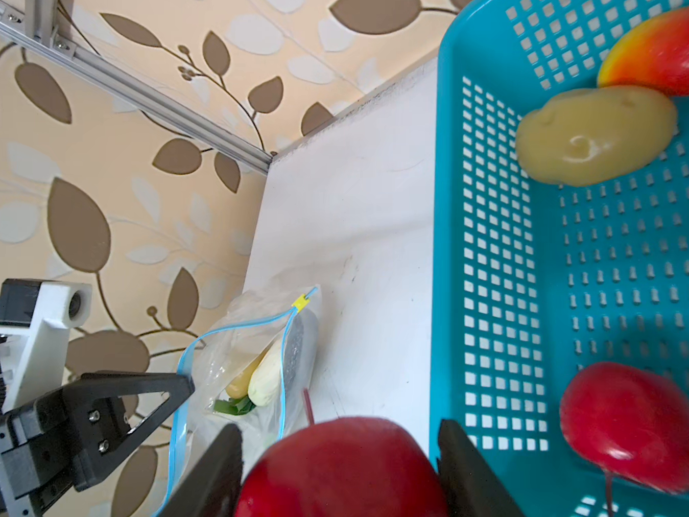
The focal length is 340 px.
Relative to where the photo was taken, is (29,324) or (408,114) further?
(408,114)

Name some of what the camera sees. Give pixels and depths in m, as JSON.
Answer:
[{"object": "red round fruit", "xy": [341, 491], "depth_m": 0.075}, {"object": "potato", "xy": [596, 142], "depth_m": 0.225}]

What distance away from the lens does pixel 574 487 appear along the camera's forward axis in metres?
0.21

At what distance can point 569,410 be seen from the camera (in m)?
0.20

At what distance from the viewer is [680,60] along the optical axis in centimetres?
21.0

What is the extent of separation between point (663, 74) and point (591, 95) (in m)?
0.04

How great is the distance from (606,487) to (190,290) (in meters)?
0.66

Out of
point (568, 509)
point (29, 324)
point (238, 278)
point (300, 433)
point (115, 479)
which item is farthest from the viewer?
point (238, 278)

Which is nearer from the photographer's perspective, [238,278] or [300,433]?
[300,433]

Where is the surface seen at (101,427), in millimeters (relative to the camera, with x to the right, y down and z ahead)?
(-174, 113, 248)

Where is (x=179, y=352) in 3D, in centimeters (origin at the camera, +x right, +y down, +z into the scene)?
(-31.4, 16.6, 65.5)

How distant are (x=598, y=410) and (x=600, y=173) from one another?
0.14 meters

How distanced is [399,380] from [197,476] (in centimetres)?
29.6

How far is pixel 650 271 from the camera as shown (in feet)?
0.75

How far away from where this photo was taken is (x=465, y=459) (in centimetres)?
7.7

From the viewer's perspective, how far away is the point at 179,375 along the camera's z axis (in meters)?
0.27

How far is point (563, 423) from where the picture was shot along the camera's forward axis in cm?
20.9

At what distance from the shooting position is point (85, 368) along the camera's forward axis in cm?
55.5
